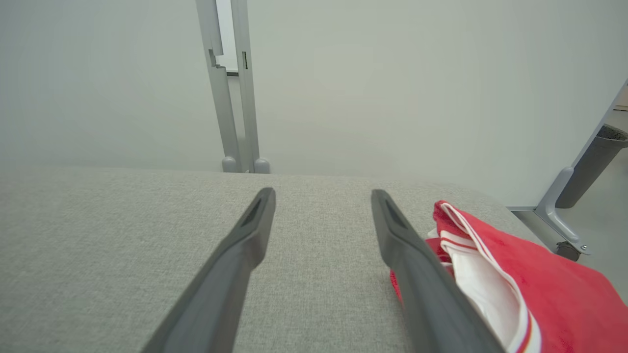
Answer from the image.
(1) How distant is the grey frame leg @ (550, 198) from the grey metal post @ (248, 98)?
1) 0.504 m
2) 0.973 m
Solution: 2
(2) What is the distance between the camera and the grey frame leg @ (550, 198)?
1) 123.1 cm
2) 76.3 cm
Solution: 2
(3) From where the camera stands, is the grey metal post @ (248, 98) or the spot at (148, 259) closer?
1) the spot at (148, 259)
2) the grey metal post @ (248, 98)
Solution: 1
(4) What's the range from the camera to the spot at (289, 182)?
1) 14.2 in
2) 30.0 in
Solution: 1
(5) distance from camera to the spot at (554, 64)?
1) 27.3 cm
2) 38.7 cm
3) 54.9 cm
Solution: 3
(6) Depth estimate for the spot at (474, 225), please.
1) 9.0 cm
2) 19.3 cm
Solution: 2
